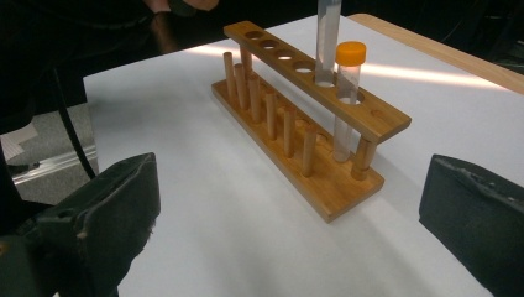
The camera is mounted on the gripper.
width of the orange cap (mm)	19
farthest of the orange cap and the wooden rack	wooden rack
